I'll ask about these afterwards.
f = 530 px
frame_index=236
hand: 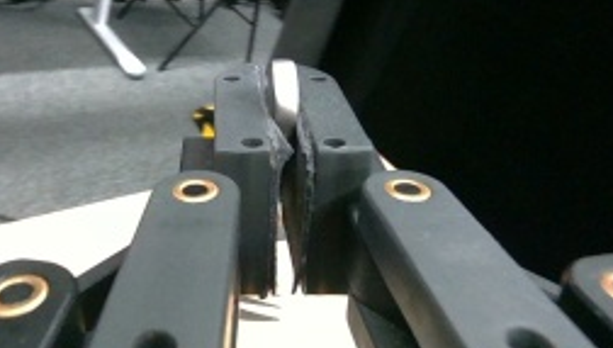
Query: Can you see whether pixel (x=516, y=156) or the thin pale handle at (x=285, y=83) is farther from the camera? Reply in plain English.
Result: Pixel (x=516, y=156) is the farther one.
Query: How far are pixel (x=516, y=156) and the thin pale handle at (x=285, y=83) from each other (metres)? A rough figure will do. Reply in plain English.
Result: Roughly 1.3m in a straight line.
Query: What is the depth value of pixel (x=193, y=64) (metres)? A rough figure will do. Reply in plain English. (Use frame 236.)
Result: 2.1m from the camera.
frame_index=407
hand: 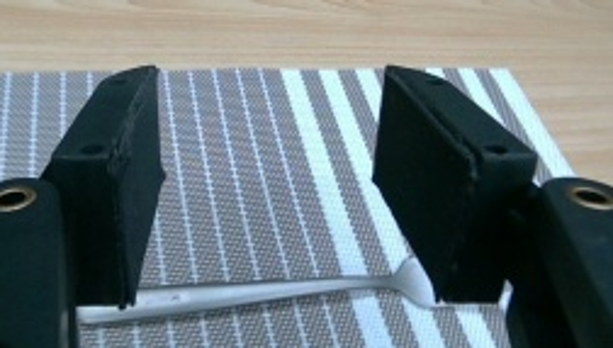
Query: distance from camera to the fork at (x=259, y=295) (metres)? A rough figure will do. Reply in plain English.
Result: It's about 0.2m away.
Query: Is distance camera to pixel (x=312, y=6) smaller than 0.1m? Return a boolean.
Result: false
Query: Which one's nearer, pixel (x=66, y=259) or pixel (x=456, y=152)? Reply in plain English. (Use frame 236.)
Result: Pixel (x=66, y=259) is closest.
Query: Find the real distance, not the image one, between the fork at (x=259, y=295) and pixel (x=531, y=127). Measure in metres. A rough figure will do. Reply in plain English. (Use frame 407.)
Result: The distance is about 0.2m.
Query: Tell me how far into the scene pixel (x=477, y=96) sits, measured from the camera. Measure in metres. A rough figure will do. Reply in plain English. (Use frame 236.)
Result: That's 1.3m.
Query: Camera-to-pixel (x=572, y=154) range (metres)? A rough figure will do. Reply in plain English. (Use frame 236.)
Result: The camera is 1.2m from pixel (x=572, y=154).
